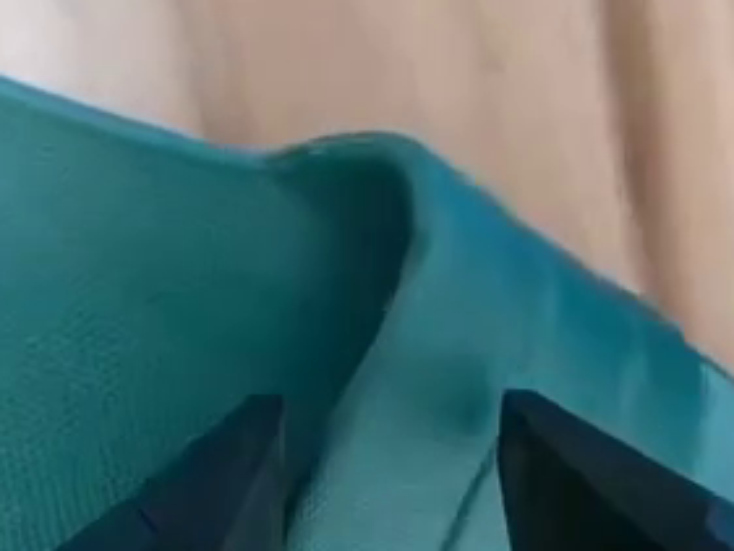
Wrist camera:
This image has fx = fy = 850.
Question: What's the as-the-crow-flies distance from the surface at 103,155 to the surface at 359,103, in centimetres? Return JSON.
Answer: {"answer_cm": 6.3}

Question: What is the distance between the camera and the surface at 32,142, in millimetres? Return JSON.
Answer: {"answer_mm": 137}

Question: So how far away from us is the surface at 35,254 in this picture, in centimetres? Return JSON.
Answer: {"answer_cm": 13.7}

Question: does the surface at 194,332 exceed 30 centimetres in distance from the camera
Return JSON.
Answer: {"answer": false}

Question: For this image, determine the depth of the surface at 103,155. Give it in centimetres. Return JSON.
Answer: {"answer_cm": 14.1}

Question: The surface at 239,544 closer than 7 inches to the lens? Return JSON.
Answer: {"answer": true}

